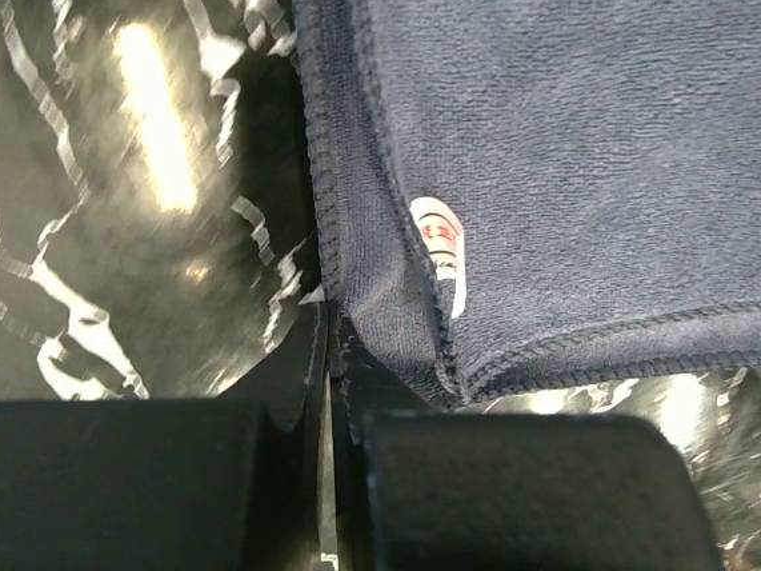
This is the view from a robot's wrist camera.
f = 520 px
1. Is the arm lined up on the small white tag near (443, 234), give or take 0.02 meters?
no
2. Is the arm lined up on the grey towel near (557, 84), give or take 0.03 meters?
no
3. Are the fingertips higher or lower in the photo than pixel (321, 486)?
higher
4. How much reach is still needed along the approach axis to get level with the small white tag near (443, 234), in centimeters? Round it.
2 centimeters
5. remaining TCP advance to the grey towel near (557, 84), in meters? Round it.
0.04 meters
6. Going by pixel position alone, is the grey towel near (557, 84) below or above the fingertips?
above
